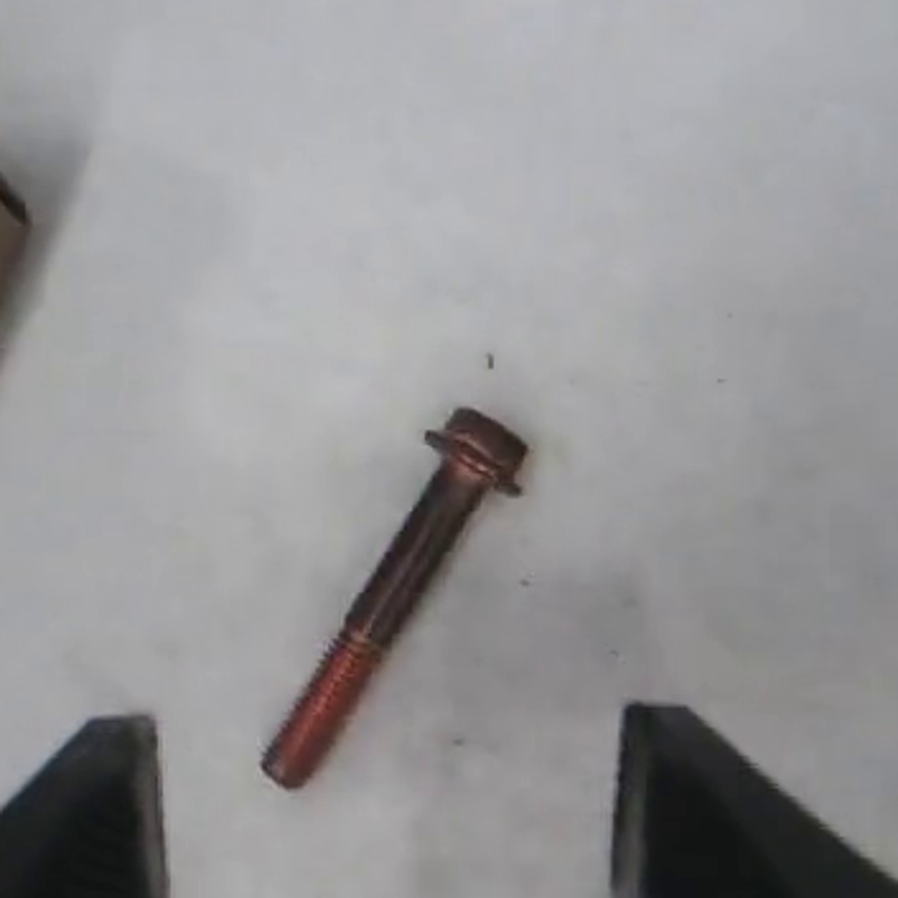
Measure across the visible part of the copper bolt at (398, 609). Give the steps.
True size ≈ 7.2 cm
Opposite edges: (317, 770), (495, 421)
Apparent size = sqrt((495 - 317)^2 + (770 - 421)^2) = 392 px
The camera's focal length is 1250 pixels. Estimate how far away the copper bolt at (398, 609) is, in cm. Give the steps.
Distance from the camera = focal length * true size / apparent size = 1250 * 7.2 / 392 = 23.0 cm
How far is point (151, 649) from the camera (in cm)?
23.9
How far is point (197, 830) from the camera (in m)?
0.230
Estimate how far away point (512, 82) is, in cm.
26.5
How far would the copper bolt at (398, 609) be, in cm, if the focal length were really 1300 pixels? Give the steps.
Distance from the camera = focal length * true size / apparent size = 1300 * 7.2 / 392 = 23.9 cm
